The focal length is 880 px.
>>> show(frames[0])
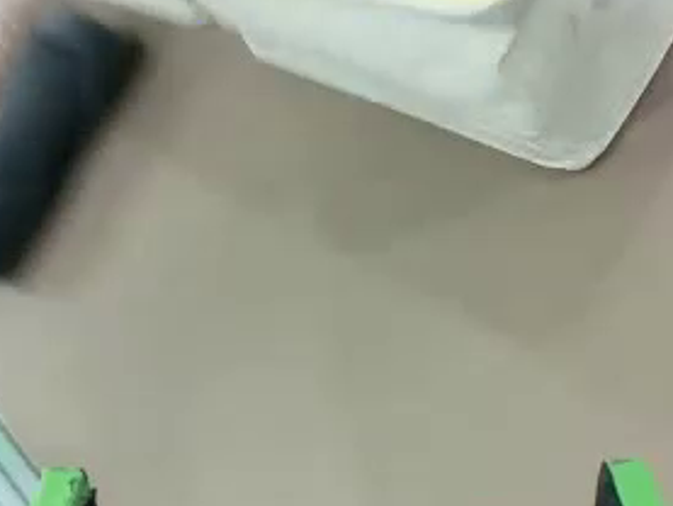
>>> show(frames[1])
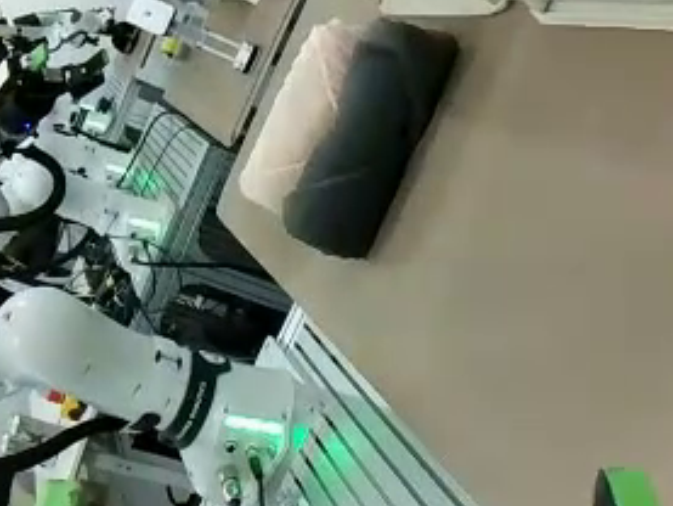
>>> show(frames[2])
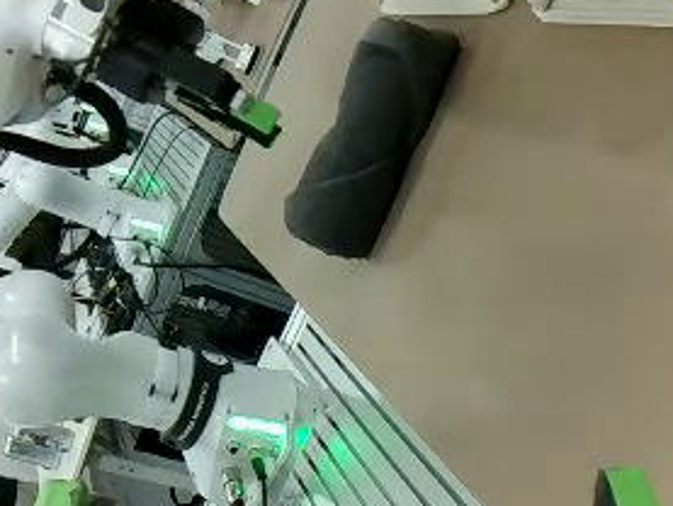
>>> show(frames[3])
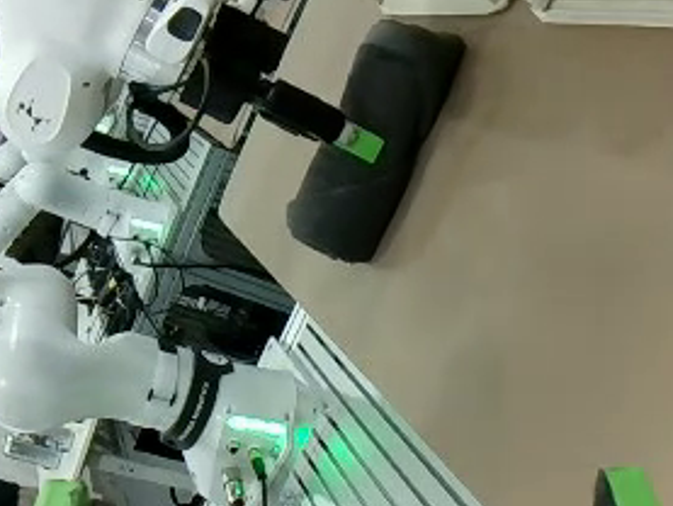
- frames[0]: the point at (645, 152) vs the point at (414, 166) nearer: point at (645, 152)
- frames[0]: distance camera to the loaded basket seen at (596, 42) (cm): 41
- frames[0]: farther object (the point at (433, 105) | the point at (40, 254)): point at (40, 254)
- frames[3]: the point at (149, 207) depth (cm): 233
